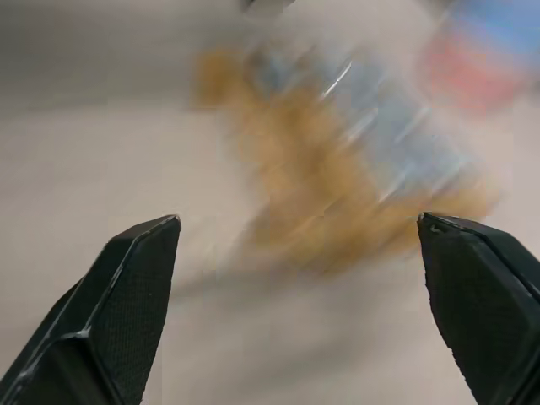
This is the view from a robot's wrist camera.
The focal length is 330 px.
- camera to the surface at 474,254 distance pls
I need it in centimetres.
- Looks like 7.1 centimetres.
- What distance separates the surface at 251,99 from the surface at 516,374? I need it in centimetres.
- Around 20.9 centimetres.
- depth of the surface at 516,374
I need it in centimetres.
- The depth is 5.9 centimetres.
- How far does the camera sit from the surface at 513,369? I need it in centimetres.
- Roughly 5.9 centimetres from the viewpoint.
